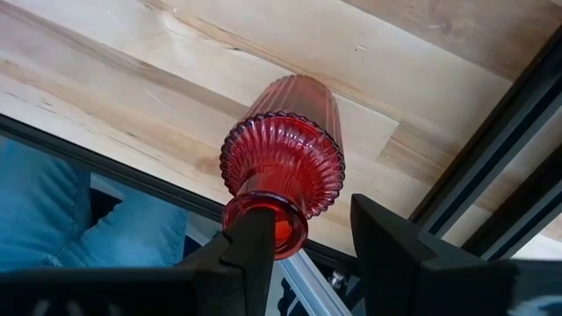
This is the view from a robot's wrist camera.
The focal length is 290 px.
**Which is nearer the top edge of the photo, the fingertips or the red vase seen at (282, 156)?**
The red vase seen at (282, 156)

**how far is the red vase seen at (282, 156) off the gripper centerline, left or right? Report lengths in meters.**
Left 0.012 meters

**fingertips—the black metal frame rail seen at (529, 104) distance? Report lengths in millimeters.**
162 millimeters

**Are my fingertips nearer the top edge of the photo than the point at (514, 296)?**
Yes

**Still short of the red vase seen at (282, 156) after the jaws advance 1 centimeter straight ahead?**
Yes

